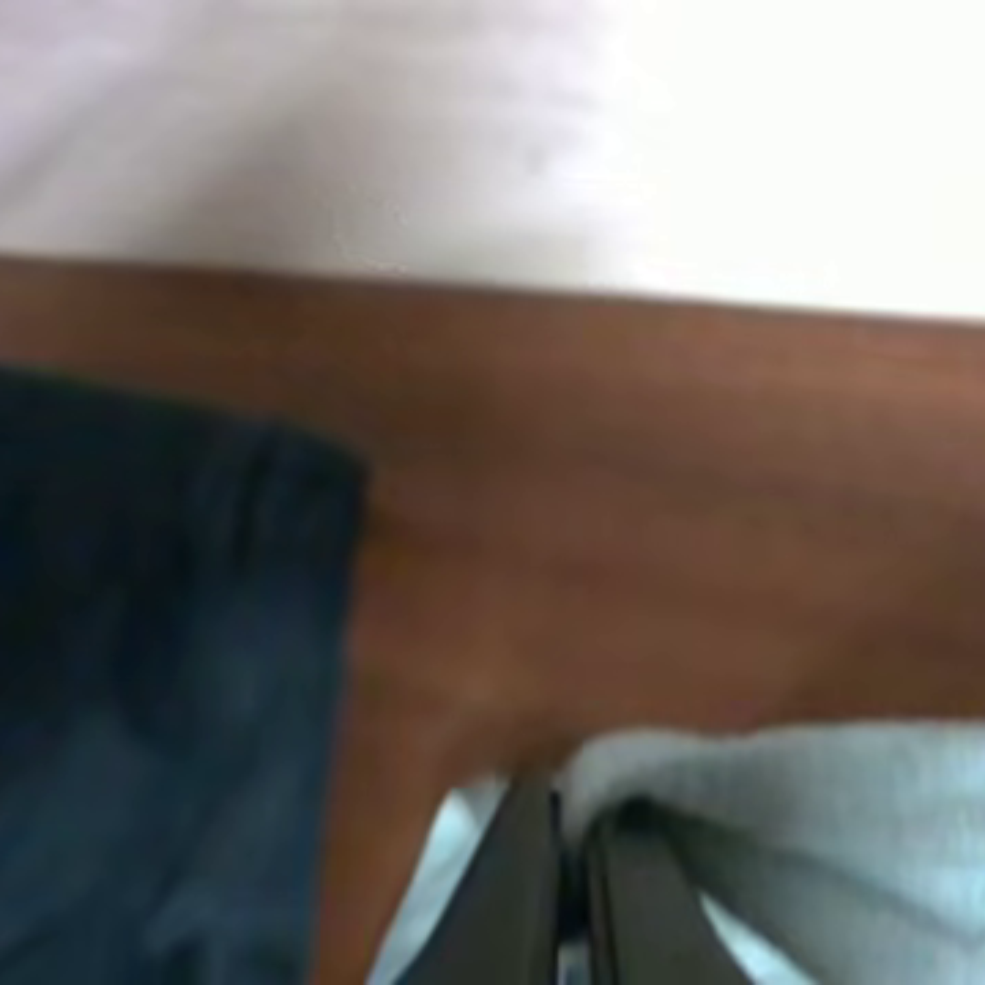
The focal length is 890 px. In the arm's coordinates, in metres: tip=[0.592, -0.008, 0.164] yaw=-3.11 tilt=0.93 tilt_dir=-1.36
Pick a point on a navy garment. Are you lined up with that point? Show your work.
Navy garment: pixel (31, 559)
Where the gripper would land, going straight down: (721, 879)
Error right in the picture ≈ -0.205 m
Error up in the picture ≈ 0.090 m
Picture right, in the arm's axes = (cos(yaw), sin(yaw)) = (cos(-3.11), sin(-3.11)) = (-1.000, -0.032)
Picture up, in the arm's axes = (-sin(yaw), cos(yaw)) = (0.032, -1.000)
Move = error right · picture right + error up · picture up = -0.205 · (-1.000, -0.032) + 0.090 · (0.032, -1.000) = (0.208, -0.083) m
New position = tip + move = (0.592, -0.008) + (0.208, -0.083) = (0.800, -0.091) m
Distance to move = √(0.208² + (-0.083)²) = 0.224 m
Lined up (within 0.02 m)? 0.224 ≥ 0.02, so no
